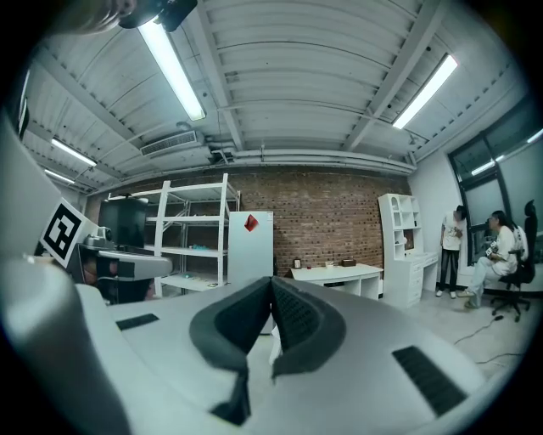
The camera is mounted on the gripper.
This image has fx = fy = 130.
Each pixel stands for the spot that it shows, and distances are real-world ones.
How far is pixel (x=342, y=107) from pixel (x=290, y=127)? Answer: 2.7ft.
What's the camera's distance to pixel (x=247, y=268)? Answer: 4.4ft.
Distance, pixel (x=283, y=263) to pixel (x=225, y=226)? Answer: 3.5ft.
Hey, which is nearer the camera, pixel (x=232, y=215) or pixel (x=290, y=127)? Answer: Pixel (x=232, y=215).
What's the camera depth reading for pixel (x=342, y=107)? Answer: 4.1ft.
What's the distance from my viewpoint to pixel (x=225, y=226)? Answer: 6.1ft.
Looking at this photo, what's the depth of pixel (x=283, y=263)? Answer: 6.3ft.
